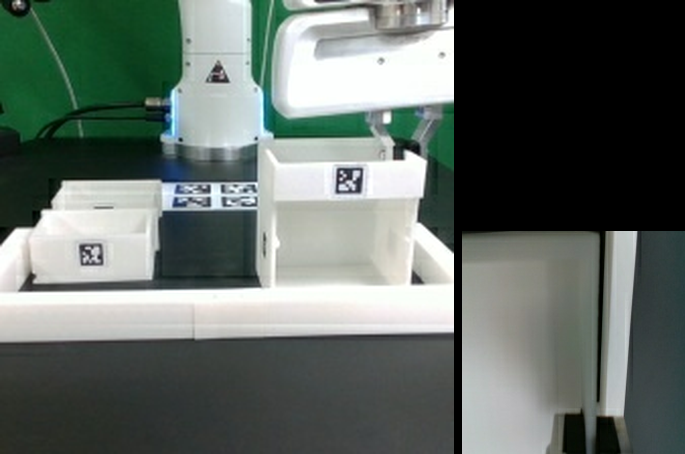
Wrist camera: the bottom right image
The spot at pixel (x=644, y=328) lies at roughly 18.9 cm from the camera.
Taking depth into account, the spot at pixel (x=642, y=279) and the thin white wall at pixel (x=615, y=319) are 4.8 cm apart.
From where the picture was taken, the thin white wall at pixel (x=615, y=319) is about 15.8 cm away.
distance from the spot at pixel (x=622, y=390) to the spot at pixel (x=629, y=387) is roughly 3.3 cm
